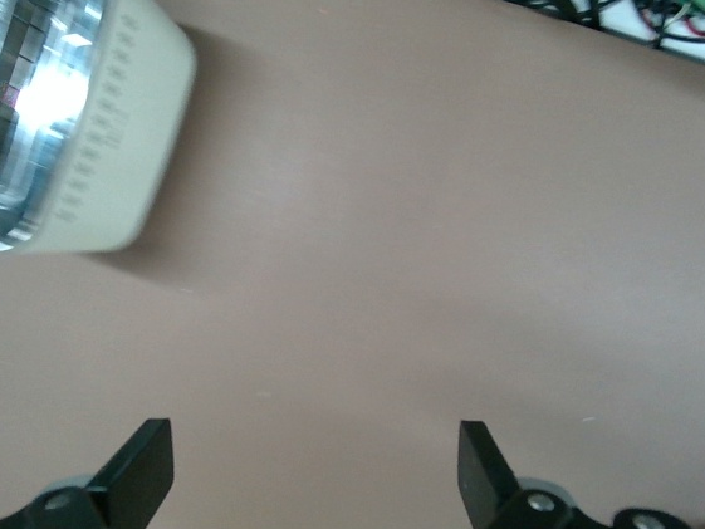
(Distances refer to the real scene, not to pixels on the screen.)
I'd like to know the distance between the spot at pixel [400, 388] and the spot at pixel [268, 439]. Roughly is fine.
15 centimetres
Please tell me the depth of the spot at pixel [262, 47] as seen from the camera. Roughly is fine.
51 centimetres
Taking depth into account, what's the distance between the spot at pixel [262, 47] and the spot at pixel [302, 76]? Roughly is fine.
5 centimetres
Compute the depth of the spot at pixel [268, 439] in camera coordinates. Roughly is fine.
52 centimetres
